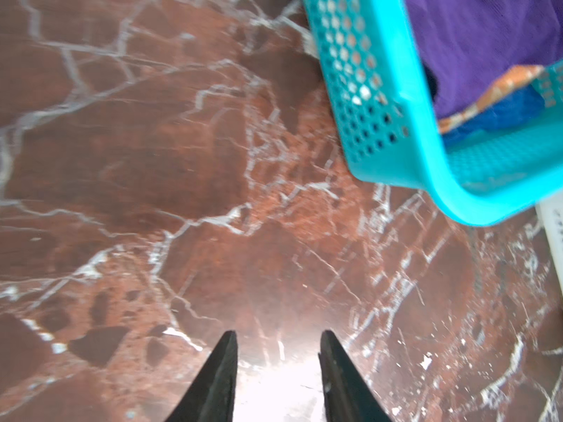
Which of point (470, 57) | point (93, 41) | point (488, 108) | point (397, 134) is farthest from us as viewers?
point (488, 108)

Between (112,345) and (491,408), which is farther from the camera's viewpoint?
(491,408)

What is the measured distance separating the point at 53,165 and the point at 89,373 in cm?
12.3

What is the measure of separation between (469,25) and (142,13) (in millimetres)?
265

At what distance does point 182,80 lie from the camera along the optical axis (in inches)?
6.80

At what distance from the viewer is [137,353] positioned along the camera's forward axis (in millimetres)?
154

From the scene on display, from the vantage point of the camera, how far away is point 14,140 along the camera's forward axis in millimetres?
140

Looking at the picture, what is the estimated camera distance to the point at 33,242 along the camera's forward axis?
140 millimetres

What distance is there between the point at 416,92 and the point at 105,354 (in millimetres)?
220

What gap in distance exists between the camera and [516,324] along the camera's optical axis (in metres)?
0.272

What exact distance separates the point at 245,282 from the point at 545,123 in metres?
0.366

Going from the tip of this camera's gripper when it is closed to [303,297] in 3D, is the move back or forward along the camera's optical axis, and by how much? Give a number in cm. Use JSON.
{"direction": "forward", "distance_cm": 9.8}

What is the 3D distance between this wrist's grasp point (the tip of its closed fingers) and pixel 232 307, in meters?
0.089

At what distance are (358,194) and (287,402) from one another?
168 millimetres

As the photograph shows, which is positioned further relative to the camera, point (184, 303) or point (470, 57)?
point (470, 57)

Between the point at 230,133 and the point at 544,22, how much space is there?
1.018ft

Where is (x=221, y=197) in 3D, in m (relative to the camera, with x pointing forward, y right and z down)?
(0.177, -0.045, -0.009)

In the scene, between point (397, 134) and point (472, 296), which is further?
point (472, 296)

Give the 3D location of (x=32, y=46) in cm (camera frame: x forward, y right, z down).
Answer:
(14.6, -15.6, -9.6)

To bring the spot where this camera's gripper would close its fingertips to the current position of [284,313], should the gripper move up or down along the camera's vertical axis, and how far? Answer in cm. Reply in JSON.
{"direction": "down", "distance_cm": 2.5}

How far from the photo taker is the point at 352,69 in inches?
6.20

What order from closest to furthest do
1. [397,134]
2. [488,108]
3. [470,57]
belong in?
[397,134]
[470,57]
[488,108]

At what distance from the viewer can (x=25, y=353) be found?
0.446 ft

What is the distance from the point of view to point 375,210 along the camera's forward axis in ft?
0.723

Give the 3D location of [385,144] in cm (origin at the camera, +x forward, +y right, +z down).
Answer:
(14.5, 6.3, -3.8)

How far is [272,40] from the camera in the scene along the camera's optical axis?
0.197m

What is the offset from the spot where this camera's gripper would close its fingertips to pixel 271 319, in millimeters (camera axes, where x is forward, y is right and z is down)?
(89, -6, 27)
